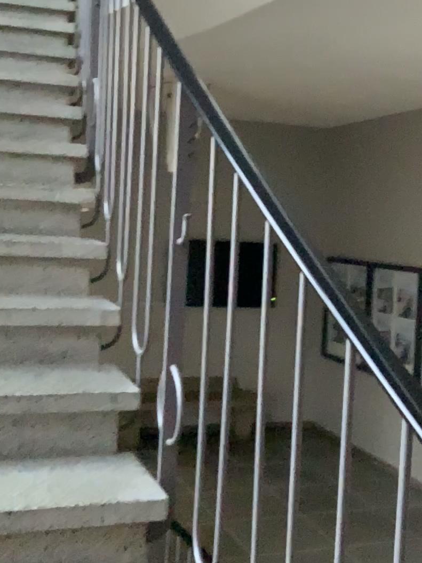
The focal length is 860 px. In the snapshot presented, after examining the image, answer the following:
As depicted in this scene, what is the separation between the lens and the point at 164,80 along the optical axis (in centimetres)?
222

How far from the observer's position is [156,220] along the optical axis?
2186 millimetres

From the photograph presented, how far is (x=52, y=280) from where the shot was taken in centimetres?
253

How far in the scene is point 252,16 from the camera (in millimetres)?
4466

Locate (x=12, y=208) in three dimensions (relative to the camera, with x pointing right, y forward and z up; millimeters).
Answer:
(-655, 2848, 242)

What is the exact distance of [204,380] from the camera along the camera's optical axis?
1.72 m

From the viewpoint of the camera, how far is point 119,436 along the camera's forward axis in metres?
2.16

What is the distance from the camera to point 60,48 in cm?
419

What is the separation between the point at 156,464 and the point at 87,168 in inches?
64.3

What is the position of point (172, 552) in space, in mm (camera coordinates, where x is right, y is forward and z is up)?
(-83, 1880, -584)

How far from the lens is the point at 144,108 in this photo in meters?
2.25

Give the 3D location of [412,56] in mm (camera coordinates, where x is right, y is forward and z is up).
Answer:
(1172, 4891, 1313)

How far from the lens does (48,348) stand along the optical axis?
2317mm
